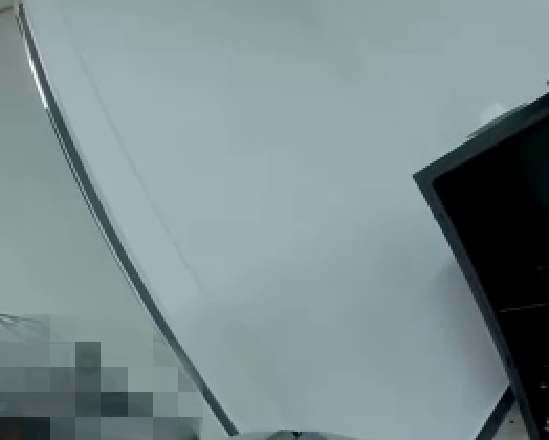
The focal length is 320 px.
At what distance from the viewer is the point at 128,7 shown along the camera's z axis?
1.078 metres

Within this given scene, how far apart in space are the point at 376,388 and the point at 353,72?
1.264 metres

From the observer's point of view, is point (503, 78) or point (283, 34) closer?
point (503, 78)

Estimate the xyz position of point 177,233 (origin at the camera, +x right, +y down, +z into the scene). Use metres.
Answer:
(-0.259, 0.032, 0.831)

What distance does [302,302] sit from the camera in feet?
2.859

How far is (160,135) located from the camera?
3.024 ft

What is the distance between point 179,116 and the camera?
0.966m

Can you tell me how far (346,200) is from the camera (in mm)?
1065

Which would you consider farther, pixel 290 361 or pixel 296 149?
pixel 296 149

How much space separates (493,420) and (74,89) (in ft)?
6.181

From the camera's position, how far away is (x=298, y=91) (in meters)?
1.185

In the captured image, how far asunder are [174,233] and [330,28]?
1171 millimetres

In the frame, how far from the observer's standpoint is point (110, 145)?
0.861m

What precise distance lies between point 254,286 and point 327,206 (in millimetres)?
368

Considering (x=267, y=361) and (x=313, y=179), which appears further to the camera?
(x=313, y=179)

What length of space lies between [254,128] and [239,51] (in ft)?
1.193

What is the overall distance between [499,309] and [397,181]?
2.181ft

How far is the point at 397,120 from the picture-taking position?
1.228 metres

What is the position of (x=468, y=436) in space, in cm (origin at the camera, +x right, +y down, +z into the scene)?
(72.3, 78.0, 86.8)

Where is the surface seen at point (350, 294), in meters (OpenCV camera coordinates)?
(0.236, 0.225, 0.932)

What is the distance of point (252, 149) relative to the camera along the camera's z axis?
3.312 feet
